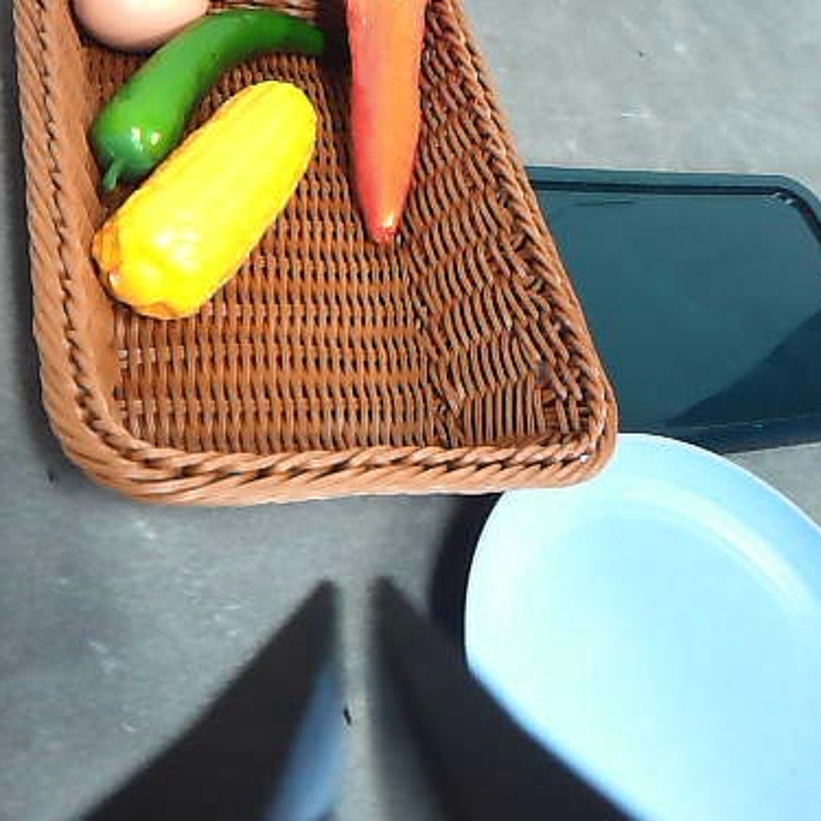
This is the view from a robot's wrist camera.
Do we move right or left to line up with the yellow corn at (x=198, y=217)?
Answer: left
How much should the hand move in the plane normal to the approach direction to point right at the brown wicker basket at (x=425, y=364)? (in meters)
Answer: 0.026 right and 0.069 down
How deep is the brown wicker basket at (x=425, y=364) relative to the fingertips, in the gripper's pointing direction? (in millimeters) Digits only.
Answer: 273
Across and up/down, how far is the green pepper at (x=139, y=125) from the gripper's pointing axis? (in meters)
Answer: 0.083 left and 0.025 up
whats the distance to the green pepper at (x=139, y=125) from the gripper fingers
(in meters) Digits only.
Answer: 0.288
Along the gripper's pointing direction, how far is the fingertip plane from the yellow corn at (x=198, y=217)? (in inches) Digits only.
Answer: 8.9
